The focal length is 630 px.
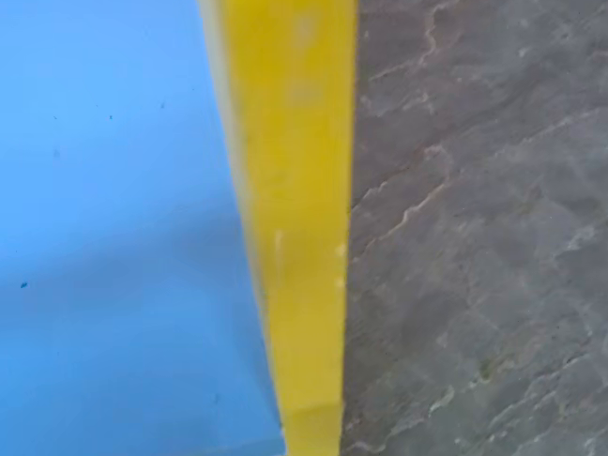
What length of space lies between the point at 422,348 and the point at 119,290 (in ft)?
0.603

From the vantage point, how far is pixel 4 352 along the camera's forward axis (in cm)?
14.1

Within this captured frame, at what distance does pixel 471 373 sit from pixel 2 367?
8.29 inches

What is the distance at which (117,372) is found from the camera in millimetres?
139

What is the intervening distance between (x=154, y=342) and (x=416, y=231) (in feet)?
0.701

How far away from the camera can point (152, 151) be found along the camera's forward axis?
0.166 m

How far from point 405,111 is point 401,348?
141mm

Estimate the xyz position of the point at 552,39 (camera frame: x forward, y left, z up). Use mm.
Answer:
(407, -150, 111)

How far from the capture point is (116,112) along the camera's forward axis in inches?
6.79

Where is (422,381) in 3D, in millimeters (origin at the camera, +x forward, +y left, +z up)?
(293, -49, -61)

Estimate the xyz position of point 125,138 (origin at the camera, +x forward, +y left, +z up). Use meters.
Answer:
(0.168, 0.050, 0.023)

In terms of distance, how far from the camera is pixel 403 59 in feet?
1.324

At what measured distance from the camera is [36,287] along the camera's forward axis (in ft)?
0.487

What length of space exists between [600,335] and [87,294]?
24.0cm

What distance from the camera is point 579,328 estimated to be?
30.6 cm

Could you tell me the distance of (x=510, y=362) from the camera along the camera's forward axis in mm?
297

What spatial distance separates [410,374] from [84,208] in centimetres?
18.2

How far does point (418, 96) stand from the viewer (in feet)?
1.269
